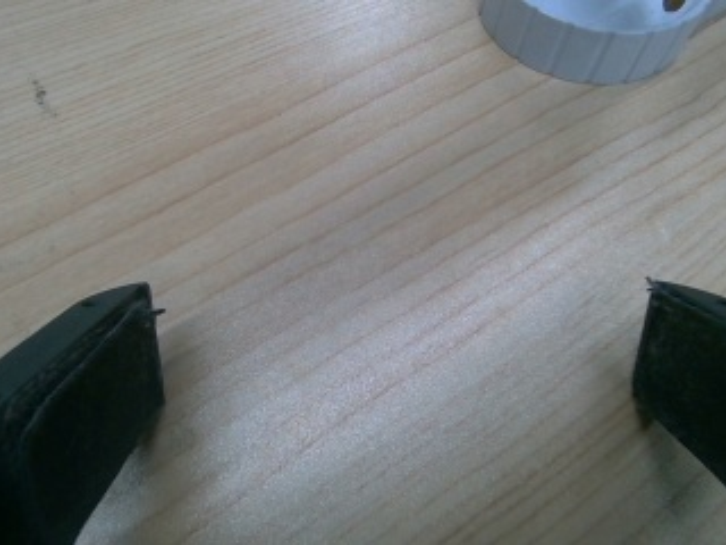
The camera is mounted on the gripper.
1. What's the camera depth reading for the surface at x=525, y=453?
A. 63 millimeters
B. 92 millimeters
C. 134 millimeters
D. 43 millimeters
B. 92 millimeters
2. Which is nearest the camera out of the surface at x=556, y=119 and the surface at x=556, y=309?
A. the surface at x=556, y=309
B. the surface at x=556, y=119
A. the surface at x=556, y=309
3. How far from the surface at x=556, y=119 is the surface at x=684, y=412?
A. 79 millimeters
B. 42 millimeters
A. 79 millimeters
4. Range to the surface at x=600, y=42?
A. 123 millimeters
B. 62 millimeters
C. 31 millimeters
A. 123 millimeters
5. Is it the surface at x=684, y=412 or the surface at x=250, y=273 that's farther from the camera?
A. the surface at x=250, y=273
B. the surface at x=684, y=412
A. the surface at x=250, y=273
6. depth of the surface at x=697, y=275
A. 62 millimeters
B. 190 millimeters
C. 109 millimeters
C. 109 millimeters
